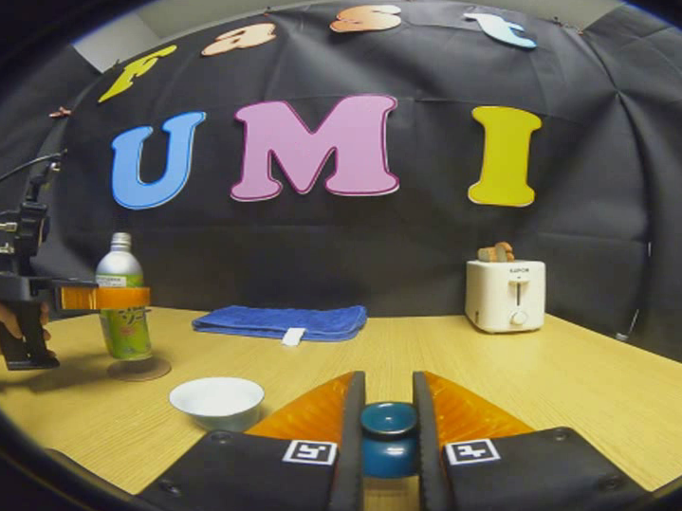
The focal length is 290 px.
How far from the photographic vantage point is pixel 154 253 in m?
0.65

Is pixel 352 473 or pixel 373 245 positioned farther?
pixel 373 245

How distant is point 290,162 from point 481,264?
1.483 ft

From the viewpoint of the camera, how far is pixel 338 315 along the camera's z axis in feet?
1.95

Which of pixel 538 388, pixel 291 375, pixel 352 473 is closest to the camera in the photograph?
pixel 352 473

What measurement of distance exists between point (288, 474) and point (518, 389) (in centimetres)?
28.5

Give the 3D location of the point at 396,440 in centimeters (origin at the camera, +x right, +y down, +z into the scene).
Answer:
(1.7, 7.6, 8.2)

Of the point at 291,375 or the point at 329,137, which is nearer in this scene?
the point at 291,375

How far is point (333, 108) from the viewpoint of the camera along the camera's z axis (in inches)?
21.38

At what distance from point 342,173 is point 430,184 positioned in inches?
7.19

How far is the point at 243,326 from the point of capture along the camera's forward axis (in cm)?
50.9

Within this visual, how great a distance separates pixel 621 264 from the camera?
0.45 m

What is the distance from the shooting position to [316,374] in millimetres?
326

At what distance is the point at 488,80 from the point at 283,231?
2.100ft

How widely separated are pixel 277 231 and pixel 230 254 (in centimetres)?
13.5

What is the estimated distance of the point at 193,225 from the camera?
24.80 inches

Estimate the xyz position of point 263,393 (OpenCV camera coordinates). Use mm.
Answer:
(-67, 122, 198)

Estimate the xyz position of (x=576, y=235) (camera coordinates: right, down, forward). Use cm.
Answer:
(53.7, -6.9, 49.5)

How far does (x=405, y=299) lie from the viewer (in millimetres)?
626

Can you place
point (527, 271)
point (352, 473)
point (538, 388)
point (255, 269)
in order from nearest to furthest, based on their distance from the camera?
point (352, 473)
point (538, 388)
point (527, 271)
point (255, 269)

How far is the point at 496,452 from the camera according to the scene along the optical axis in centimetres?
5.0

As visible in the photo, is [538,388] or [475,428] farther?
[538,388]

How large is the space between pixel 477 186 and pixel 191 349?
2.151 feet
